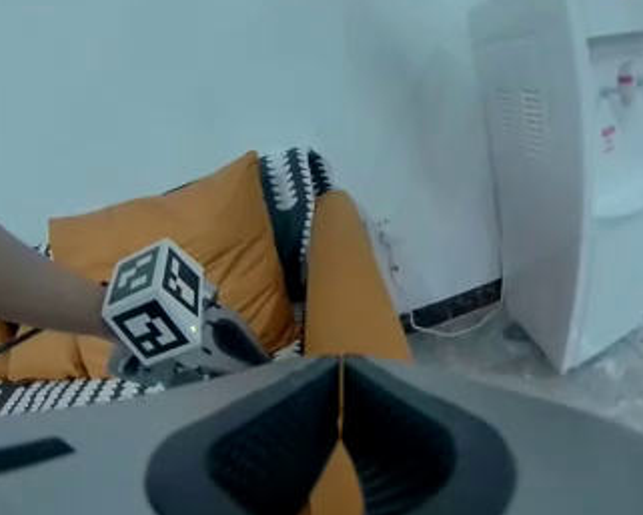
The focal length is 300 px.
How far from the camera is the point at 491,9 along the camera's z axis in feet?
1.24

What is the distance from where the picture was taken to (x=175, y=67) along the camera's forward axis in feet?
1.72

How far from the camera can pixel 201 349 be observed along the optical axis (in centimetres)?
29.9

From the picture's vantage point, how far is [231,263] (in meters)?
0.51

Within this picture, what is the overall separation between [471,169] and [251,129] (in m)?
0.53

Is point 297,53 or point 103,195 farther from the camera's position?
point 103,195

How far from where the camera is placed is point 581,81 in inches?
11.24

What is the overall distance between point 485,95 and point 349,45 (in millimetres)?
320

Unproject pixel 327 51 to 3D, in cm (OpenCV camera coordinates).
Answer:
(0.7, -41.8, 52.1)

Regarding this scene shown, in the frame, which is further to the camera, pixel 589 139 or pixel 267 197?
pixel 267 197

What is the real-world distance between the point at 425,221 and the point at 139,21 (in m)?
0.81

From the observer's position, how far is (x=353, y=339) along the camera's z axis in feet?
0.93

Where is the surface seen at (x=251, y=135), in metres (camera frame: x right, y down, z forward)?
(-0.157, -0.261, 0.610)

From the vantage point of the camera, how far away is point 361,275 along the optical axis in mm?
370

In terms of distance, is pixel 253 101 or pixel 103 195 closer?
pixel 253 101

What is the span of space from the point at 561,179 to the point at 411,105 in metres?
0.34

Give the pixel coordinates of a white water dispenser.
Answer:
[583,149]

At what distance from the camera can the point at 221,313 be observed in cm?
36.7
